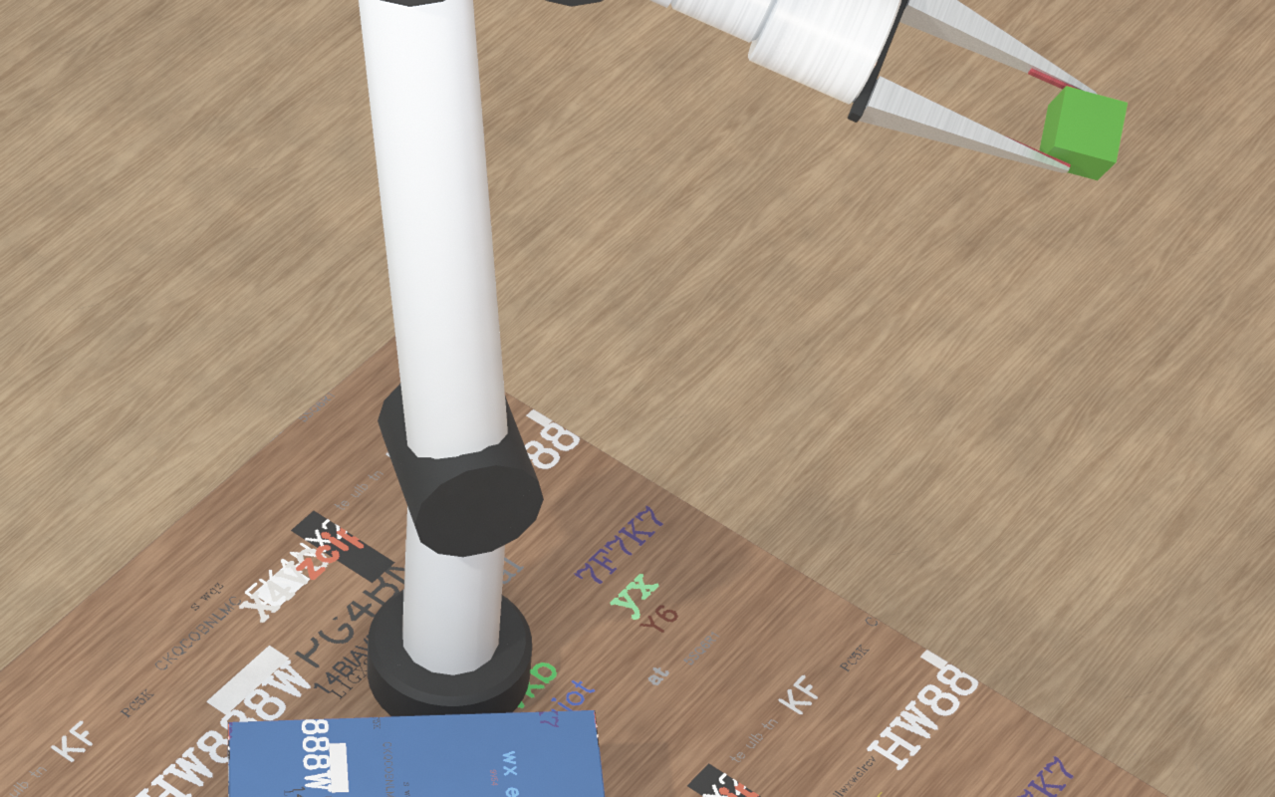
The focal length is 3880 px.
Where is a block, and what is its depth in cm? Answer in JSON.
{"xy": [1084, 132], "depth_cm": 207.1}
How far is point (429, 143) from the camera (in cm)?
190.6
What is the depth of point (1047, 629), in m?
3.177
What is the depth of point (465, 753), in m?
2.133
